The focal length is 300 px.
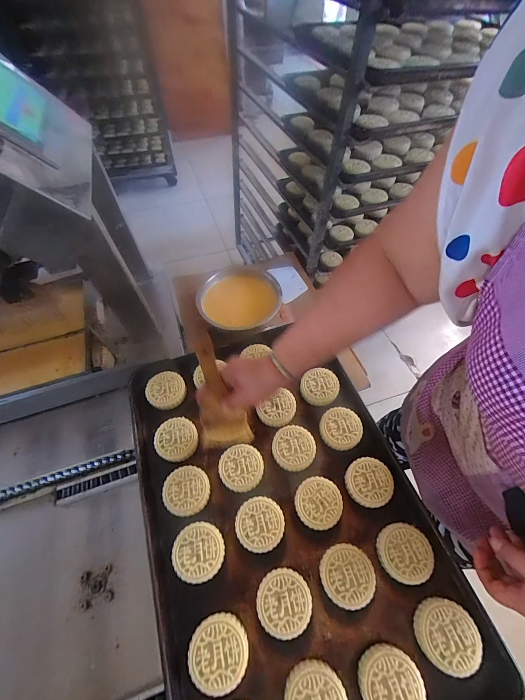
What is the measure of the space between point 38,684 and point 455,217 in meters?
0.714

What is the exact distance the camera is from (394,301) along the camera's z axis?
383mm

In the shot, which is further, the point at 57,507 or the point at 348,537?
the point at 57,507

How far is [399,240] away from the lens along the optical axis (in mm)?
342

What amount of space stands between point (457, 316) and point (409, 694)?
1.422 ft

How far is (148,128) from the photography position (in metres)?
2.155

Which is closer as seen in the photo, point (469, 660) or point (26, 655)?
point (469, 660)

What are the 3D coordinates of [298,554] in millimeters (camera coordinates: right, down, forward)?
(53, 304, 440)

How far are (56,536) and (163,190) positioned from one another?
233.6cm

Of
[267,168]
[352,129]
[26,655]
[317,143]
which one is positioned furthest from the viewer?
[267,168]

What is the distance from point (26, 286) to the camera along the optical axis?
524mm

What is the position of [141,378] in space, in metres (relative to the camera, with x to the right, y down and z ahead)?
(-0.229, 0.054, 0.563)

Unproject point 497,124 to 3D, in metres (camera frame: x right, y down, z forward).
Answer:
(0.144, -0.139, 0.182)

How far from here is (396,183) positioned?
0.863m

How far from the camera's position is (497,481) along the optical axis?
381 mm

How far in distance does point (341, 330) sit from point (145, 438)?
15.14 inches

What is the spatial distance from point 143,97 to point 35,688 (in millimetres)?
2865

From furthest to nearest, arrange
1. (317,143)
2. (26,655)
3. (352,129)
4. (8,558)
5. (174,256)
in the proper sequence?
1. (174,256)
2. (317,143)
3. (352,129)
4. (8,558)
5. (26,655)

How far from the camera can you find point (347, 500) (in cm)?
46.5

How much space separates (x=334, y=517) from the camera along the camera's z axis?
441mm

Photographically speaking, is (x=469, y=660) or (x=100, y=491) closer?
(x=469, y=660)

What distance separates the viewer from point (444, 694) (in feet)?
1.127

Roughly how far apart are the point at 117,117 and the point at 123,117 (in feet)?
0.119
